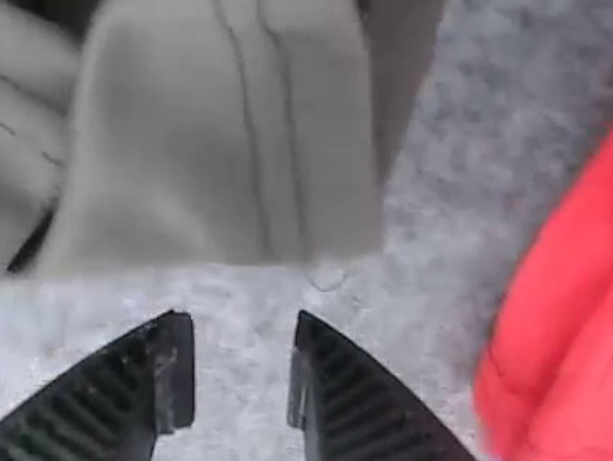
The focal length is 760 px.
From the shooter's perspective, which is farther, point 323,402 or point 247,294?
point 247,294

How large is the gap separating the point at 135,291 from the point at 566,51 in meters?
0.093

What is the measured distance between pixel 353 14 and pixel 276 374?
83 mm

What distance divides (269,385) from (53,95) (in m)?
0.080

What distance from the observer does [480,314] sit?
15.9 centimetres

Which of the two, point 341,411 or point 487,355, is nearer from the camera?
point 341,411

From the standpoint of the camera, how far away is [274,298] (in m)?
0.157

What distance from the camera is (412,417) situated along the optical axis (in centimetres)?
10.5

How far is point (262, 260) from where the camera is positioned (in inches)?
5.94

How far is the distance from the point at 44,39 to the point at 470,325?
100 mm

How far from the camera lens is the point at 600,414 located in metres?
0.140

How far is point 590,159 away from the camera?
0.462 ft

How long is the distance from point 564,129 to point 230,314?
74 millimetres

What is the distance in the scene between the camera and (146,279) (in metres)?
0.155

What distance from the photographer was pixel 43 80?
12.4cm

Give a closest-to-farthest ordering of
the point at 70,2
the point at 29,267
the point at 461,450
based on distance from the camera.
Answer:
1. the point at 461,450
2. the point at 70,2
3. the point at 29,267

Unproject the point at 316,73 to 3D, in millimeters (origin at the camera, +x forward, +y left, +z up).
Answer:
(122, -2, 25)

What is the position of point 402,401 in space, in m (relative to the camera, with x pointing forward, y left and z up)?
(0.109, -0.013, -0.024)

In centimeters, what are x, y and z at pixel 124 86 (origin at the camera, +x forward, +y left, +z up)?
(12.1, 3.0, 2.3)

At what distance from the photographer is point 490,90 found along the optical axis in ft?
0.440

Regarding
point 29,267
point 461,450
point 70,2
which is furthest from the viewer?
point 29,267
